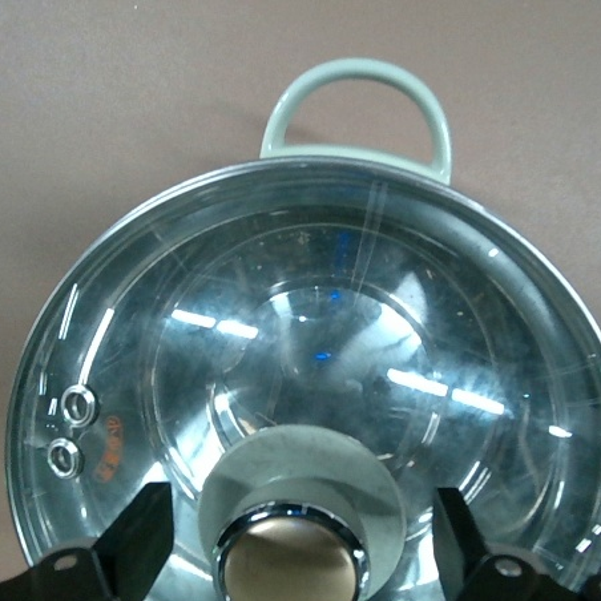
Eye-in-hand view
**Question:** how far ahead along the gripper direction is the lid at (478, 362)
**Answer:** about 4.9 centimetres

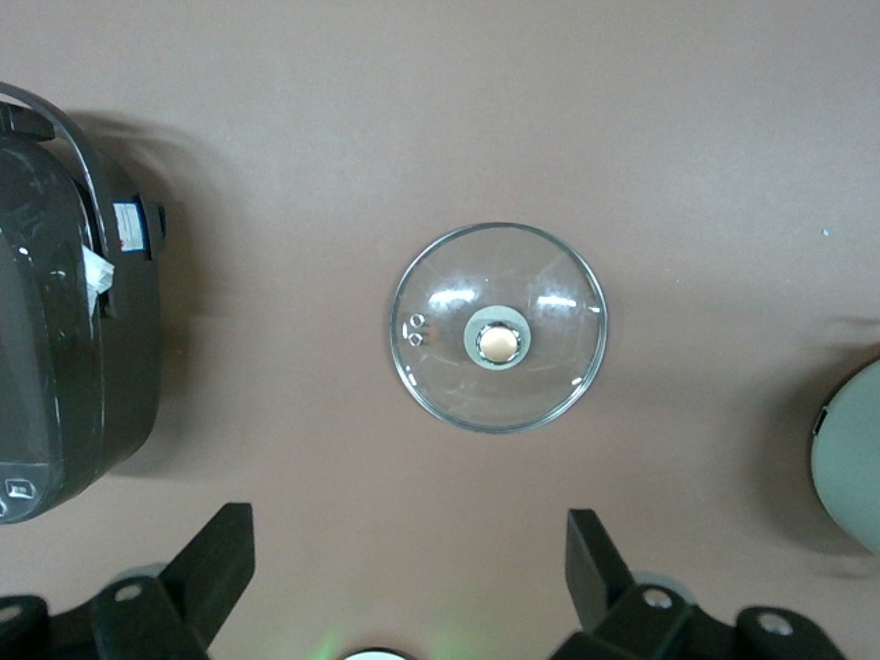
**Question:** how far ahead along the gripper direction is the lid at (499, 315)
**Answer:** about 39.5 centimetres

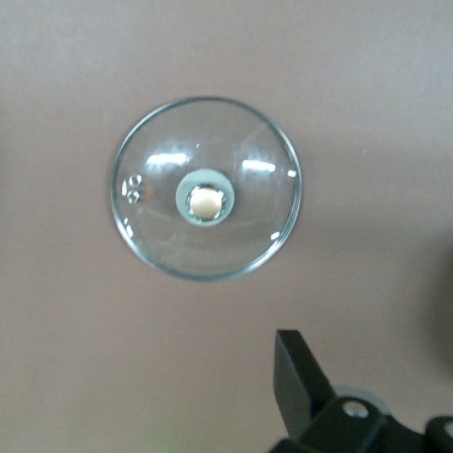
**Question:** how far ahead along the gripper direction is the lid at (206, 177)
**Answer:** about 40.2 centimetres

